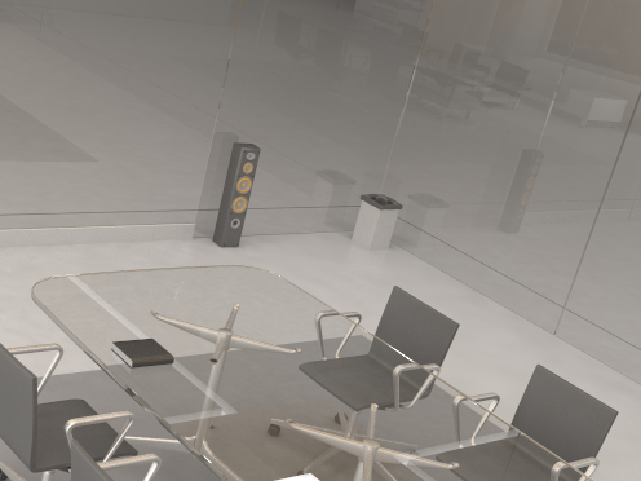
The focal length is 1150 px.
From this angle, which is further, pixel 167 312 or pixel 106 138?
pixel 106 138

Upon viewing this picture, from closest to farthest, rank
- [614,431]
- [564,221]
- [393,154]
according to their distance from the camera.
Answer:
[614,431] < [564,221] < [393,154]

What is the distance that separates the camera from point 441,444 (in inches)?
164

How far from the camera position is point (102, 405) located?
531 cm

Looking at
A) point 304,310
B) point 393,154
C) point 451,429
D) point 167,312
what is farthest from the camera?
point 393,154

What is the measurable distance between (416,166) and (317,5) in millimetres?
1507

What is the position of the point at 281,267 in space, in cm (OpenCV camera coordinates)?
(-27, 18, 771)

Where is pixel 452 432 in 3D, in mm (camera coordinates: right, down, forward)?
(495, 718, 4291)

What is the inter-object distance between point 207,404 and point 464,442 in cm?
97

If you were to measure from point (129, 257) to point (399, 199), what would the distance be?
2.40 meters

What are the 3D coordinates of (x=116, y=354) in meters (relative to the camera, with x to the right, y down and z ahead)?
(-0.76, 0.42, 4.21)

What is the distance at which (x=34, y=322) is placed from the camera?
5.98 meters

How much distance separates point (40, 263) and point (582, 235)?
11.3 feet

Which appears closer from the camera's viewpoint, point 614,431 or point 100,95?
point 614,431

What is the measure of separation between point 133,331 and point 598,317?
3.93 m

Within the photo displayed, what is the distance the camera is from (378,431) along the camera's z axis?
4148mm

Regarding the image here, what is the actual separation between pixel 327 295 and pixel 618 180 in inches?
76.6

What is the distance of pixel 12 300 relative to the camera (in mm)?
6171

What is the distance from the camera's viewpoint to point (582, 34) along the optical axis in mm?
7526

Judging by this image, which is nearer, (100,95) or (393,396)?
(393,396)

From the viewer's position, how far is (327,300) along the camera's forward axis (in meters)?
7.33

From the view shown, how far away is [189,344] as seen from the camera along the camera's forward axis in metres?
4.46

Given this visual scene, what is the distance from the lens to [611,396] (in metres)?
6.97
